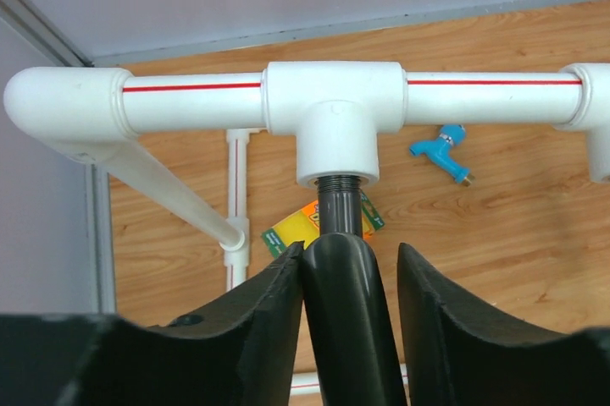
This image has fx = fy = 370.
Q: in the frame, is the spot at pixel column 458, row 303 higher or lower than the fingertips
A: Lower
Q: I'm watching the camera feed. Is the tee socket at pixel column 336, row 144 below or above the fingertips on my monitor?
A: Above
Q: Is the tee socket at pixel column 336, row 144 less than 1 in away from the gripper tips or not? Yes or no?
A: No
